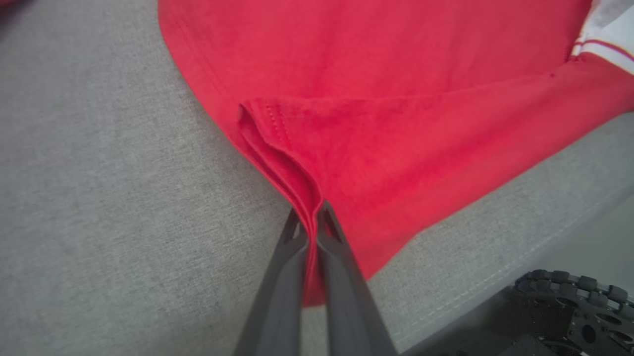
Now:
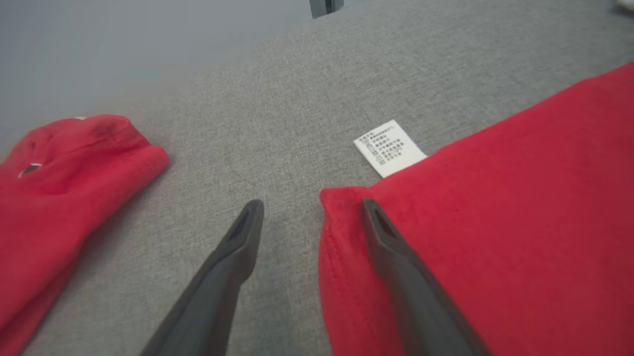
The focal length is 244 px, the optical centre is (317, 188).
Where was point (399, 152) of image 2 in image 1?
out of view
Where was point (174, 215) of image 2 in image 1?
[53, 12]
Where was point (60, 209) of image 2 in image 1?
out of view
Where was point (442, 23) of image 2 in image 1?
out of view
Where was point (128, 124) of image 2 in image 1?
out of view
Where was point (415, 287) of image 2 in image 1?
on the gripper
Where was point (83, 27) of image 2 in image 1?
out of view
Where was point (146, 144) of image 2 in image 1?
out of view
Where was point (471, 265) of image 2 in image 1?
[252, 26]
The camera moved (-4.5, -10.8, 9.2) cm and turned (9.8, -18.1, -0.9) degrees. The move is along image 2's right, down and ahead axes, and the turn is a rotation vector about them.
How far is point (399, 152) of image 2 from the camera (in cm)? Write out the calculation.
In image 1: out of view, so can't triangulate
Estimated depth ≈ 12.3 cm
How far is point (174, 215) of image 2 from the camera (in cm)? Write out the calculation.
In image 1: (53, 12)
Lens distortion: too large to triangulate
Estimated depth ≈ 13.2 cm
